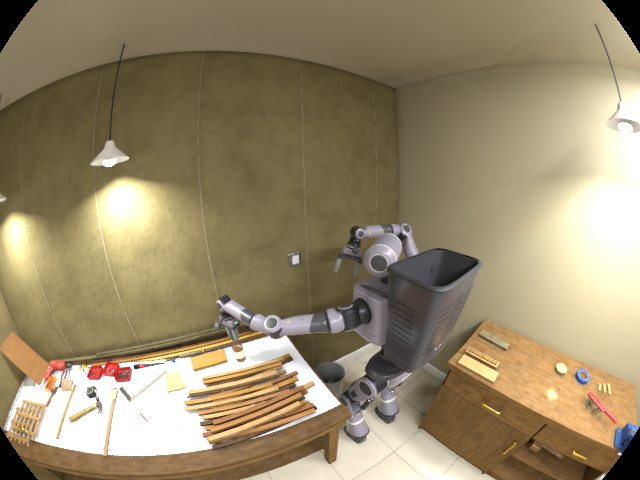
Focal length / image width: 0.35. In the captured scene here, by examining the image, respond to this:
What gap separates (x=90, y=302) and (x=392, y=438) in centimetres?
216.3

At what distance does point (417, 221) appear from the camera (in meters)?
1.671

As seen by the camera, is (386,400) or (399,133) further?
(399,133)

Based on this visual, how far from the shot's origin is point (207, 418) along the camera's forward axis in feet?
2.112

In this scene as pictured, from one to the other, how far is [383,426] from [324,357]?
801 mm

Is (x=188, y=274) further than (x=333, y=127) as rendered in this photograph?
No

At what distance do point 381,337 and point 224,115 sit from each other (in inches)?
52.29

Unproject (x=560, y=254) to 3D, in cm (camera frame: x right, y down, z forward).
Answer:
(135.7, 8.2, 72.8)

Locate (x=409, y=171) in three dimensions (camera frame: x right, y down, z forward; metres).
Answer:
(0.721, -0.552, 1.643)

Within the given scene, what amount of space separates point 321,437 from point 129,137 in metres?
2.030

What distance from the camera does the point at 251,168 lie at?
114.2cm

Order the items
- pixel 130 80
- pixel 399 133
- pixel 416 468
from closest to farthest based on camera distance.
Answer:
pixel 130 80 → pixel 416 468 → pixel 399 133

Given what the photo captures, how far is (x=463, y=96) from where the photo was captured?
3.497 ft

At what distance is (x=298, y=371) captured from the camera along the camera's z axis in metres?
0.996

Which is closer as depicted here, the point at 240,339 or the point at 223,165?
the point at 223,165

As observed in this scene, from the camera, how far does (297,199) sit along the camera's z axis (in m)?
1.328

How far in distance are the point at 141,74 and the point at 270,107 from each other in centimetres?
79.4

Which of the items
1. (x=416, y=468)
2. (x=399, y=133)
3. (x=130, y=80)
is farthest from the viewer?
(x=399, y=133)

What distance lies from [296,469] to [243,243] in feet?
5.072

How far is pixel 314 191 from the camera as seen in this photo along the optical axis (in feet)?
4.511

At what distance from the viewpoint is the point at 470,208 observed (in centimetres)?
125.0

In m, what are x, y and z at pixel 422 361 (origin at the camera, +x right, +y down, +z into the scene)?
(0.399, 0.473, 0.717)

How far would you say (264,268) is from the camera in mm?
1317
